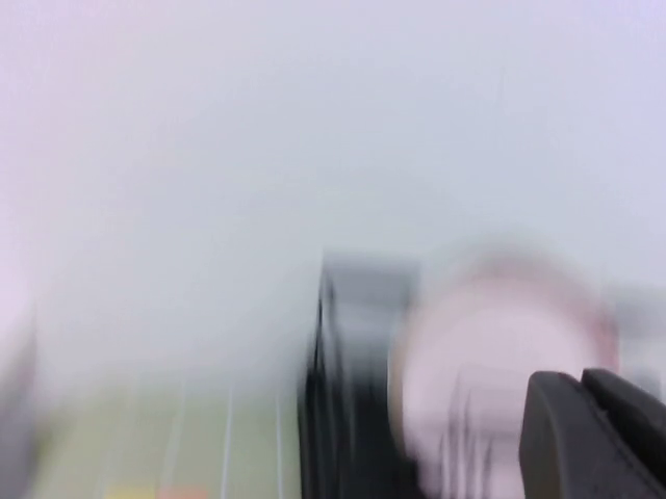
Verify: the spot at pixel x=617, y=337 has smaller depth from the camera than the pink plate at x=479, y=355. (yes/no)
No.

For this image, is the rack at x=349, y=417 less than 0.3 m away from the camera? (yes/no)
No.

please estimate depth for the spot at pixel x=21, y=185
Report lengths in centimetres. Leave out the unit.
62.7

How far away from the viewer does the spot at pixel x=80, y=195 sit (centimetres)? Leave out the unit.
63.5

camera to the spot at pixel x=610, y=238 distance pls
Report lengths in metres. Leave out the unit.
0.691

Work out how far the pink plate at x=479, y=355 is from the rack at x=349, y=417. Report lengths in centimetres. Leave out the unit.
13.9

